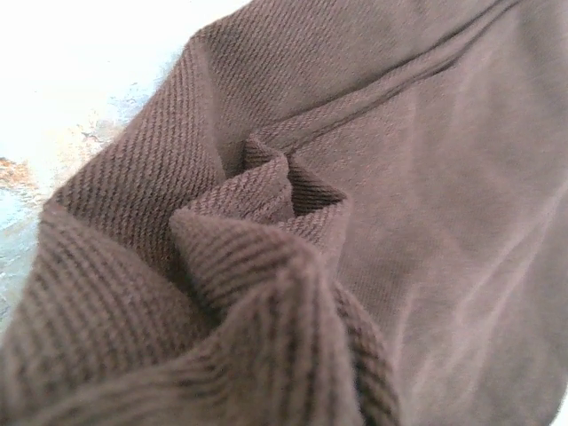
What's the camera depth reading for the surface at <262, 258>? 0.064 metres, roughly.
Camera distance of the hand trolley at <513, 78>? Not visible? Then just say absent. absent
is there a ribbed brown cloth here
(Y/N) Y
